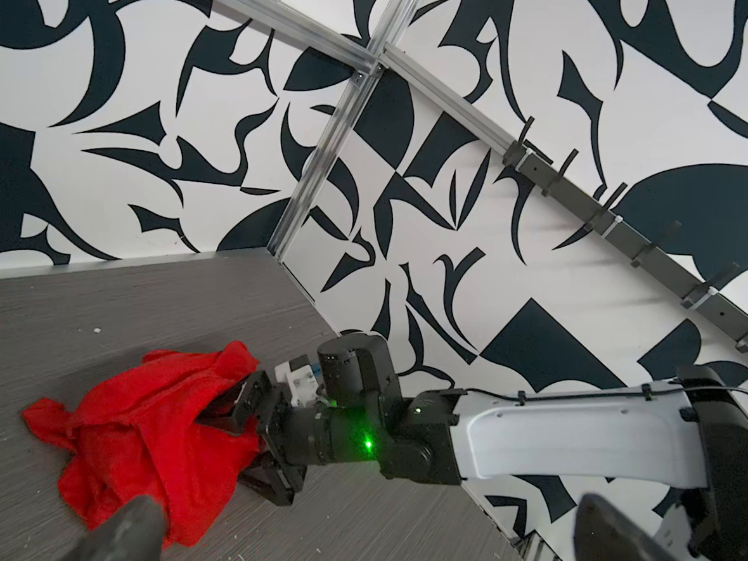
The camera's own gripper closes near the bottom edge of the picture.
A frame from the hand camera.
**In the approach direction, what's the distance between the fingertips and the red cloth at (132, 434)?
(A) 24.4 cm
(B) 53.3 cm**
(A)

**Operator question: is the red cloth to the gripper's left in this view?
(A) No
(B) Yes**
(B)

